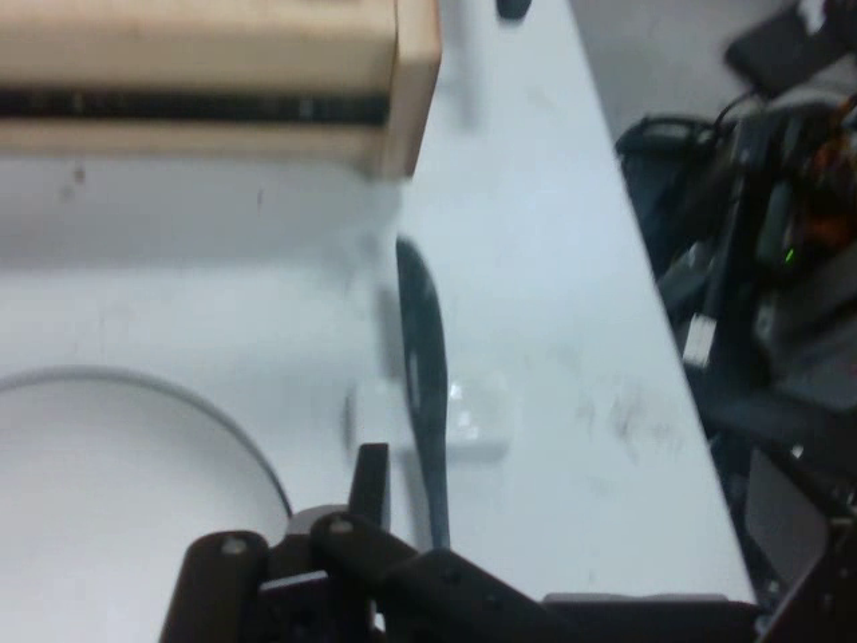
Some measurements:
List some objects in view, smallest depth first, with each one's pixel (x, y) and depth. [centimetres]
wooden box: [352, 82], 32.2 cm
white plate: [107, 478], 33.7 cm
black knife: [422, 327], 35.2 cm
clear plastic object: [484, 409], 35.3 cm

